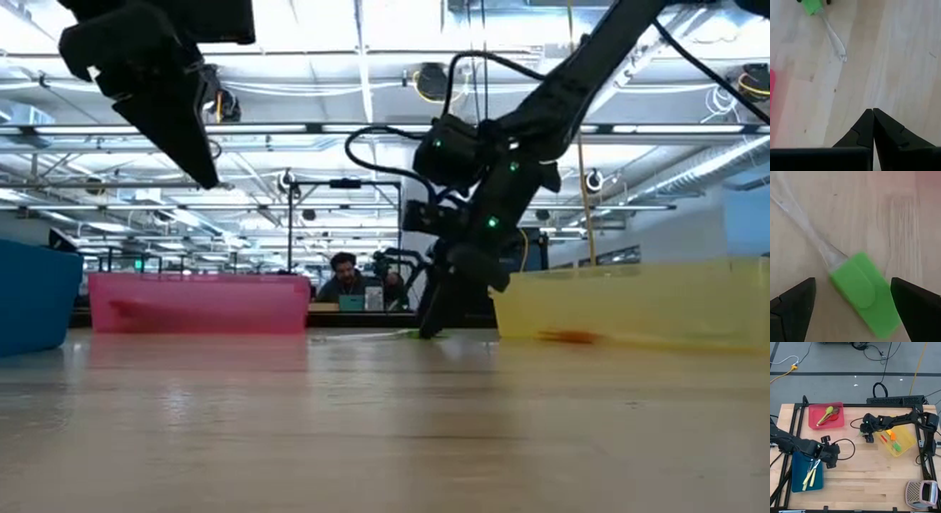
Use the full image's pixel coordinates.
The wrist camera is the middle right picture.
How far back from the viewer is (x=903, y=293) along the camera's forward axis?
9.2cm

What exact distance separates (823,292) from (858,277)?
23mm

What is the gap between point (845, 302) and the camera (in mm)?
95

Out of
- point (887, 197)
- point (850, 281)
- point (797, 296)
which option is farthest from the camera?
point (887, 197)

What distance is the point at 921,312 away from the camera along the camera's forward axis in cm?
7.7

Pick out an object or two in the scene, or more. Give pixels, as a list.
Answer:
- clear handle (794, 216)

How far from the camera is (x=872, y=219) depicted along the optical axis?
0.109 metres

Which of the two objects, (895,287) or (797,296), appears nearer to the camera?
(797,296)

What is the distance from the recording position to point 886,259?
0.107 metres

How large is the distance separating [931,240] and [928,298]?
0.057 meters

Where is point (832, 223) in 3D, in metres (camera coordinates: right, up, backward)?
(-0.015, 0.022, -0.101)

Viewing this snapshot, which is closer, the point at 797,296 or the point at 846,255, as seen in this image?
the point at 797,296

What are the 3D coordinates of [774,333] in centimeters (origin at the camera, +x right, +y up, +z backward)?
(-2.8, -2.7, -5.0)

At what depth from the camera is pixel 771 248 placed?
88 millimetres

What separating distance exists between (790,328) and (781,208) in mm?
71

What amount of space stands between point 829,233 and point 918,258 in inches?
2.52

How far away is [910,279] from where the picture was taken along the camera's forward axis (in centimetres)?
10.9

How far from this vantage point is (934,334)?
0.069 metres
